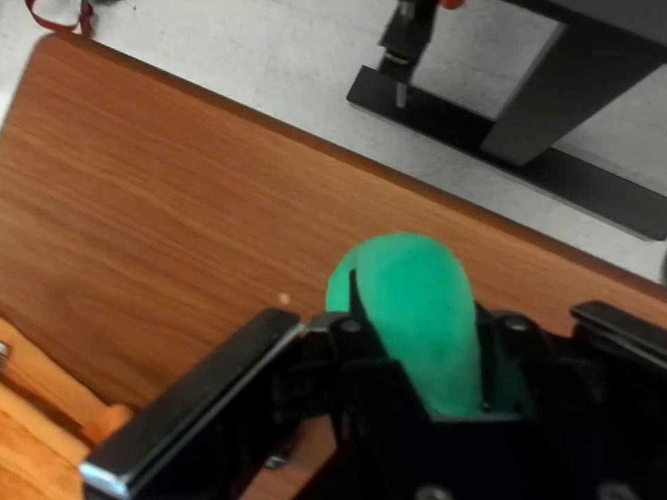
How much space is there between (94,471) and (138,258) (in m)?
0.201

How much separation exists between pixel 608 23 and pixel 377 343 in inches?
8.65

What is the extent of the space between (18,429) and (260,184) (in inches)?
7.42

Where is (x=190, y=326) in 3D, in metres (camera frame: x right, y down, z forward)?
(-0.075, 0.040, 0.262)

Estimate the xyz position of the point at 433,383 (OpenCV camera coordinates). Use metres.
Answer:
(0.023, 0.031, 0.118)

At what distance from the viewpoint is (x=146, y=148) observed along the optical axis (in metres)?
0.265

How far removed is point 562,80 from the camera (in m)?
0.466

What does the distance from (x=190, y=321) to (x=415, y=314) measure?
0.533 feet

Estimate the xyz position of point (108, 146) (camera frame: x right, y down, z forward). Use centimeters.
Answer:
(-12.0, -5.5, 26.9)

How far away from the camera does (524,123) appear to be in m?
0.640

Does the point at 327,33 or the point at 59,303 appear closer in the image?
the point at 59,303

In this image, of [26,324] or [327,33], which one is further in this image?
[327,33]

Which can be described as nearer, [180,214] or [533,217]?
[180,214]

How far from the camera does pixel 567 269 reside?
23.2cm

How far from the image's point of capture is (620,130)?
91.5 cm

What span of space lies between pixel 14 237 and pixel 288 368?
0.241 meters

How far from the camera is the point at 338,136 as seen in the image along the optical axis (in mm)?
990

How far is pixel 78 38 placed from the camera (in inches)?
11.00

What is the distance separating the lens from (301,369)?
0.112m

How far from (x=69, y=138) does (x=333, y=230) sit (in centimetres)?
15.5

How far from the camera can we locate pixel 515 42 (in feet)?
3.082
